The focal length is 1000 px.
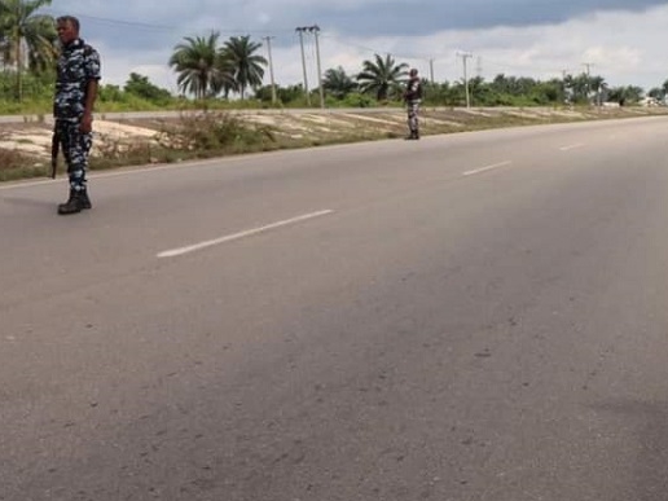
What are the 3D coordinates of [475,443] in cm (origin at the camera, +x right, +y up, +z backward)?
(59, -81, -415)

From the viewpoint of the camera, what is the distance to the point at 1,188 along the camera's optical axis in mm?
14784

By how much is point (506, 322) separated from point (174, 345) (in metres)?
2.05

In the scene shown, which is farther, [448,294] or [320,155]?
[320,155]

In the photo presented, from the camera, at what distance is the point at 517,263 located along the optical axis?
8.30 metres

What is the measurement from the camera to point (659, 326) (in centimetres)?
615

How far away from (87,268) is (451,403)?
4.11 meters

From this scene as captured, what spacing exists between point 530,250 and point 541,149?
16.7 meters

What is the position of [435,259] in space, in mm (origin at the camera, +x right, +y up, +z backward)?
(859, -77, -8418)

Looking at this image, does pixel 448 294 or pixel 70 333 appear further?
pixel 448 294

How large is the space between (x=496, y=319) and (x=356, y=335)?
1.00m

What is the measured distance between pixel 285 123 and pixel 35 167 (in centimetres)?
1769

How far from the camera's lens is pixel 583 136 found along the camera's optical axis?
34.0 metres

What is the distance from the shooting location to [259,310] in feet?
21.3

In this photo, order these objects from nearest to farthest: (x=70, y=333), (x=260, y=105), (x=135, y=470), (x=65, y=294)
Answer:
(x=135, y=470), (x=70, y=333), (x=65, y=294), (x=260, y=105)

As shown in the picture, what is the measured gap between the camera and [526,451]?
4066mm

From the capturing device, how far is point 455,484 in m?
3.73

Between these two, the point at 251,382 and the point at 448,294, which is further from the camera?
the point at 448,294

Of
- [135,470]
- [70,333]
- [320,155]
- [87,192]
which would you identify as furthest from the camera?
[320,155]

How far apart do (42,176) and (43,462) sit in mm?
13572

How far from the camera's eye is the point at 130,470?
12.7 feet

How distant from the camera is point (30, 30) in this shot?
61834 millimetres

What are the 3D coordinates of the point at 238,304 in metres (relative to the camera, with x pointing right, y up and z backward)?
(-0.62, -0.36, -6.63)
